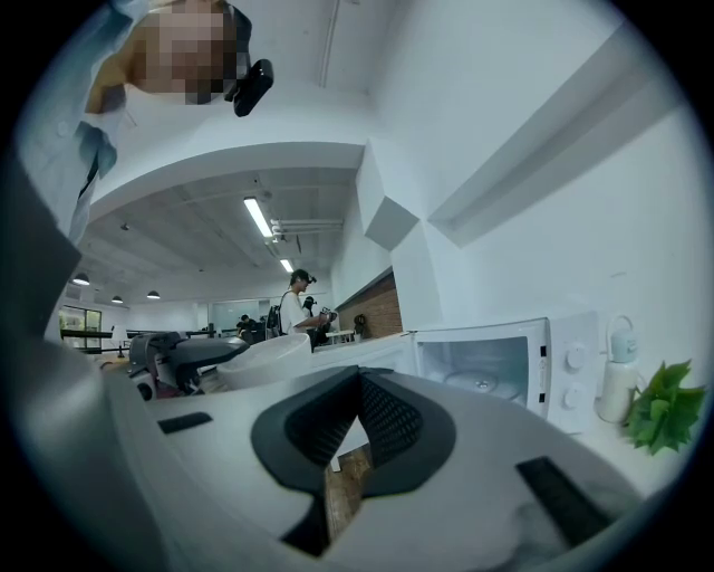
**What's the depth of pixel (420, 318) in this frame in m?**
0.80

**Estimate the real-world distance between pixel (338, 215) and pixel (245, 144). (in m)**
2.32

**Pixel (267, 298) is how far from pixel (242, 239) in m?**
1.75

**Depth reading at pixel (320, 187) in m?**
2.23

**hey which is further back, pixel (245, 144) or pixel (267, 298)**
pixel (267, 298)

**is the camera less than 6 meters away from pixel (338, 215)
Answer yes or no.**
Yes.

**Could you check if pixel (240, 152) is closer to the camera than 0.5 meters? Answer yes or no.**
No.

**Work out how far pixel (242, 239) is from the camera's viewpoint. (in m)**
3.43

